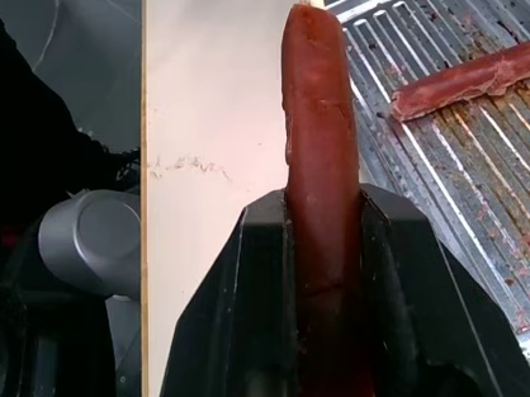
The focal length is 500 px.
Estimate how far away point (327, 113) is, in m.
0.094
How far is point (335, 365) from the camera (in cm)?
7.8
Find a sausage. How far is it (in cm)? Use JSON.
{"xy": [488, 75], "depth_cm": 23.6}
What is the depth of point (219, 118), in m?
0.308
